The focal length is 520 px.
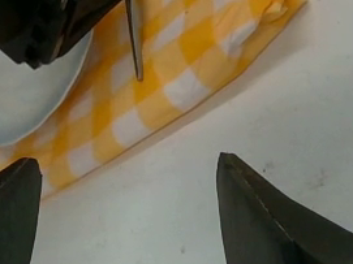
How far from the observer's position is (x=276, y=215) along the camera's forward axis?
0.099m

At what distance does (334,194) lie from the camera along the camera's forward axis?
0.264 metres

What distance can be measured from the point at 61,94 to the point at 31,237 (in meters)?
0.247

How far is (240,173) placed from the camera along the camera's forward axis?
127mm

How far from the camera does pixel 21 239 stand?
4.92 inches

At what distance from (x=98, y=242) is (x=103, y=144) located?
6.8cm

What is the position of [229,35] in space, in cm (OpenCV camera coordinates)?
(2.9, -5.4, 28.7)

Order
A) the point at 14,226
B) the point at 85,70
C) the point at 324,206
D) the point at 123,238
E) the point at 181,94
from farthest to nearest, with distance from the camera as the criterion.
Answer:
the point at 85,70
the point at 123,238
the point at 181,94
the point at 324,206
the point at 14,226

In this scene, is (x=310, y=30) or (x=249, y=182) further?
(x=310, y=30)

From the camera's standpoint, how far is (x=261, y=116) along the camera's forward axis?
0.304 metres

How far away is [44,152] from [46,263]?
8.5 cm

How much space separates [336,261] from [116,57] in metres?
0.320

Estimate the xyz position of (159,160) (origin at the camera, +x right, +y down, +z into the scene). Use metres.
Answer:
(-0.012, 0.019, 0.345)

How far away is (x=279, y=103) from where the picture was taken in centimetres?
29.8

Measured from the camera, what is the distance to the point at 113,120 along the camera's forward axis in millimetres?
351

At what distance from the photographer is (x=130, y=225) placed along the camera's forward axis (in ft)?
1.132

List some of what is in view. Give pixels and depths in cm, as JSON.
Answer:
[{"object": "plate", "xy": [7, 98], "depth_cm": 44.8}]

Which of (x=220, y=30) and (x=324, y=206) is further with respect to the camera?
(x=220, y=30)
